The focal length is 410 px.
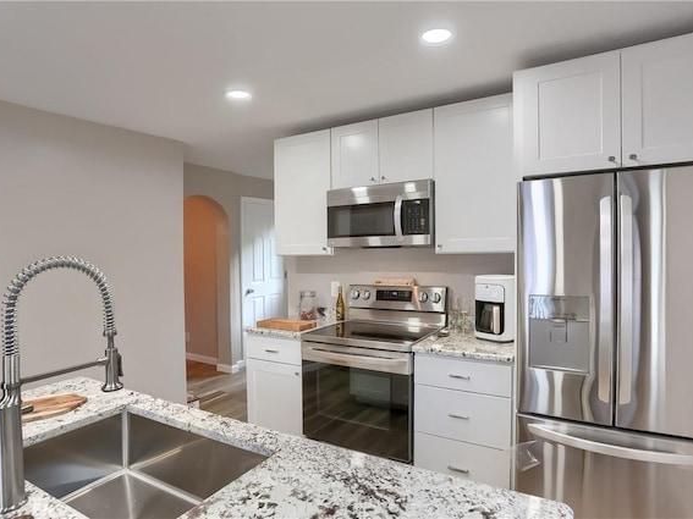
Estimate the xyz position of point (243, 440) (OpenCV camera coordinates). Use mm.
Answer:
(-288, 509, 1153)

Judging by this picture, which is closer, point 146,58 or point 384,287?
point 146,58

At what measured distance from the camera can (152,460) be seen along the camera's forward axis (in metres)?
1.36

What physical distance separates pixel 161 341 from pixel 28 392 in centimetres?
176

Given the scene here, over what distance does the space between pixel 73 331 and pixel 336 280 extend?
6.15ft

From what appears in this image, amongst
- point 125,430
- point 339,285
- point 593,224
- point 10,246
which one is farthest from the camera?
point 339,285

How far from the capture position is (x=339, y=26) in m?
1.68

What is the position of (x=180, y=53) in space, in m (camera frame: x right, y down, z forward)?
(-0.77, -0.96, 1.92)

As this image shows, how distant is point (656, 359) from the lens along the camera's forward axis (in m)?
1.59

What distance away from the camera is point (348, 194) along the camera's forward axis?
279 centimetres

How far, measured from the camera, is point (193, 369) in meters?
5.08

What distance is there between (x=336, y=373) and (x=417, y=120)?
5.47 feet

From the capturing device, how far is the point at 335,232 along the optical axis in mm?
2867

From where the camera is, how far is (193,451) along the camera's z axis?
49.4 inches

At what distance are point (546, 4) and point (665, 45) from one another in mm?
569

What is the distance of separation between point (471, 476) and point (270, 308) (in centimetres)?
381

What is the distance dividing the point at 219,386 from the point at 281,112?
3.09 m

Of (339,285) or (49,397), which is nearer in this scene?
(49,397)

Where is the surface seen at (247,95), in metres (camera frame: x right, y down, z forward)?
(-0.59, -0.98, 2.44)

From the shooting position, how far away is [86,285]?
292 centimetres

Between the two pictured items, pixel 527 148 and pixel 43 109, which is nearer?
pixel 527 148

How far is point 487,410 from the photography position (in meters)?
2.06

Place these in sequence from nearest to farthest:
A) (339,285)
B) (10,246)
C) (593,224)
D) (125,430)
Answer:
1. (125,430)
2. (593,224)
3. (10,246)
4. (339,285)
